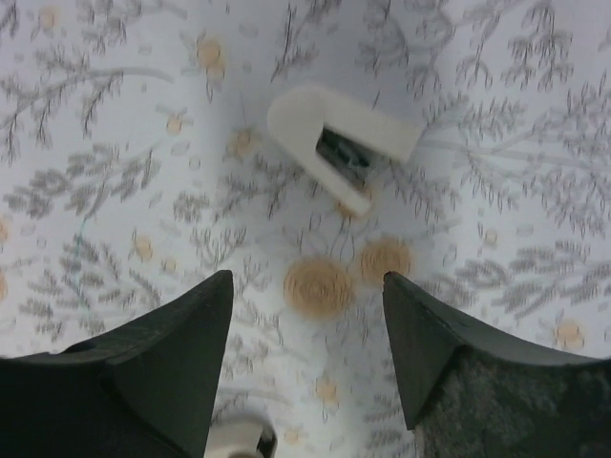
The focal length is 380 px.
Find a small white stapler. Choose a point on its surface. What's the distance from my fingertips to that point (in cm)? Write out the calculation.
Where the fingertips would meet: pixel (307, 280), depth ≈ 14.9 cm
Small white stapler: pixel (329, 133), depth ≈ 17.6 cm
Forward = object depth − fingertip depth = 17.6 − 14.9 = 2.7 cm
Right of the fingertips ≈ 1.1 cm
Down from the fingertips ≈ -6.6 cm
Straight-line distance = √(forward² + right² + down²) = √(2.7² + 1.1² + (-6.6)²) = 7.2 cm
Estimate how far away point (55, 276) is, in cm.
23.5
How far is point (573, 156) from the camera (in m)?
0.18
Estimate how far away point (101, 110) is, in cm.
20.6
